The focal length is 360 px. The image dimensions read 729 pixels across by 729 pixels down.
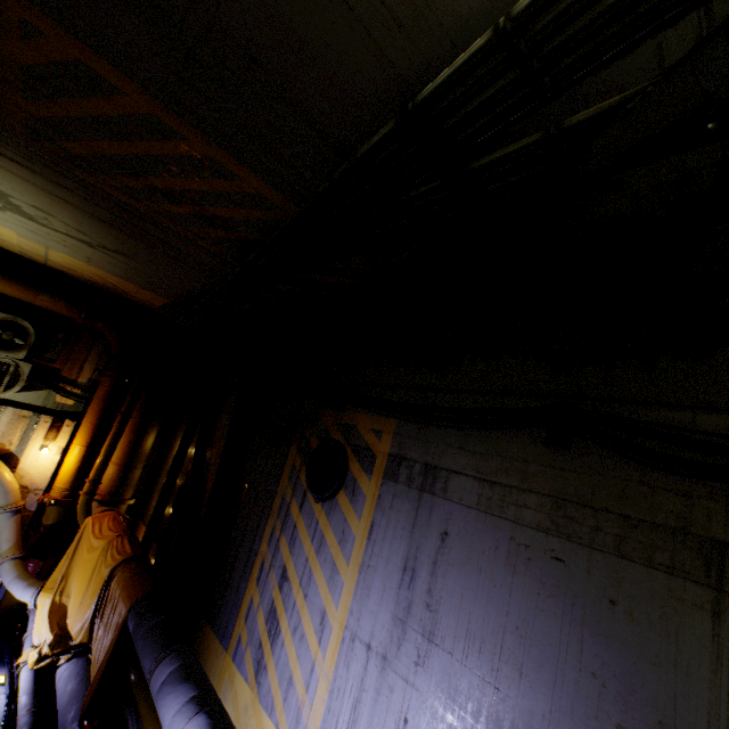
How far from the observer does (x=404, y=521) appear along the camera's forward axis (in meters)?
3.87

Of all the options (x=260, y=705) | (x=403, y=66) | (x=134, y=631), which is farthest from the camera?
(x=134, y=631)

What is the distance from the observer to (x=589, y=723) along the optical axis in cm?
236

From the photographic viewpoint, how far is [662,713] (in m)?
2.16

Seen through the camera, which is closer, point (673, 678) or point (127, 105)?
point (673, 678)

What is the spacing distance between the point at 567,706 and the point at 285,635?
327 cm

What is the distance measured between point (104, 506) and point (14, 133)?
25.3 feet

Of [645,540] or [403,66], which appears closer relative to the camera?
[403,66]

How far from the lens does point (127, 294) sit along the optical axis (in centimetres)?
863

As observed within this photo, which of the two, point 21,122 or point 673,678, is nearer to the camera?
point 673,678

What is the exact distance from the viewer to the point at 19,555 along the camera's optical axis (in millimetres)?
7160

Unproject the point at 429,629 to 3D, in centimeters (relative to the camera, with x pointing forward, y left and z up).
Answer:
(329, -59, -239)

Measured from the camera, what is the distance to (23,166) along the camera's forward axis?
4.19 metres

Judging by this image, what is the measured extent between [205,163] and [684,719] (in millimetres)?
5163

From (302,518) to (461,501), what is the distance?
2.50 meters

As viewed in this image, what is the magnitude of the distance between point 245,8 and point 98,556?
8186 millimetres

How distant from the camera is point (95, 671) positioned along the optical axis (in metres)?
5.30

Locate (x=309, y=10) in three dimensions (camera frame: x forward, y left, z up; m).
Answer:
(1.87, 0.28, 1.82)

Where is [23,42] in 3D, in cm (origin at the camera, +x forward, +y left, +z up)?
(254, 238, 224)

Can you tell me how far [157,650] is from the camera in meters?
4.21

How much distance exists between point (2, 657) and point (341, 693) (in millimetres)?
7078

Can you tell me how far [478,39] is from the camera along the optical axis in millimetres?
1709

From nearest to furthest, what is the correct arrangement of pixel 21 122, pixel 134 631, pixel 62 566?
pixel 21 122 < pixel 134 631 < pixel 62 566
